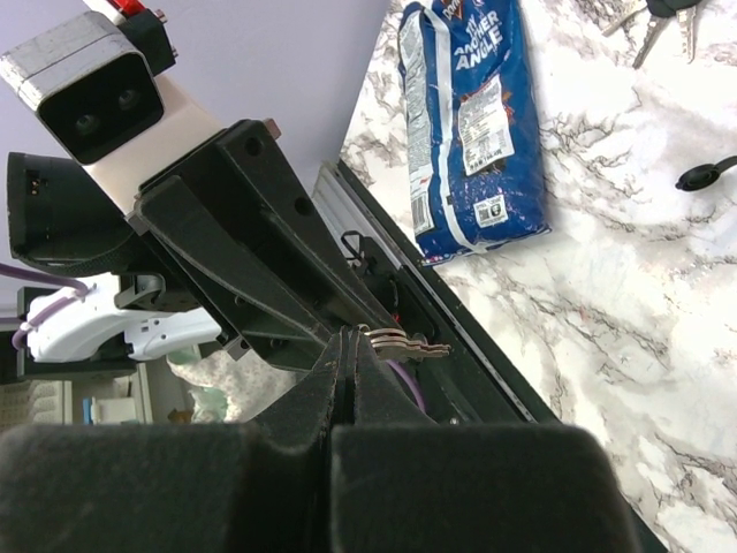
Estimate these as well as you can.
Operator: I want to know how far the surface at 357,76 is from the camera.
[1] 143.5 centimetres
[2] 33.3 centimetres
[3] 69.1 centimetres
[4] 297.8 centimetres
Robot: 3
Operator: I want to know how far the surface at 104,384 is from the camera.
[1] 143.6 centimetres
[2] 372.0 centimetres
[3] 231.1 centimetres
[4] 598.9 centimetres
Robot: 3
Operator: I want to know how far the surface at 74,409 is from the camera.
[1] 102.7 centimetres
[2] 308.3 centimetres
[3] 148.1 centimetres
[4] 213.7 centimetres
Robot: 4
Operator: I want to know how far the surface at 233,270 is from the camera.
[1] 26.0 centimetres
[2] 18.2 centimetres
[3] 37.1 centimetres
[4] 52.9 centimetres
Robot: 2
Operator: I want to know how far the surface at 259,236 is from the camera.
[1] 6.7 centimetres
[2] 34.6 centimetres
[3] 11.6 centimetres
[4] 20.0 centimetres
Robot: 4
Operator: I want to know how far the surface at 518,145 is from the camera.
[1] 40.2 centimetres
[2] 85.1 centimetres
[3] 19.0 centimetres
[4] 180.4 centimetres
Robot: 1
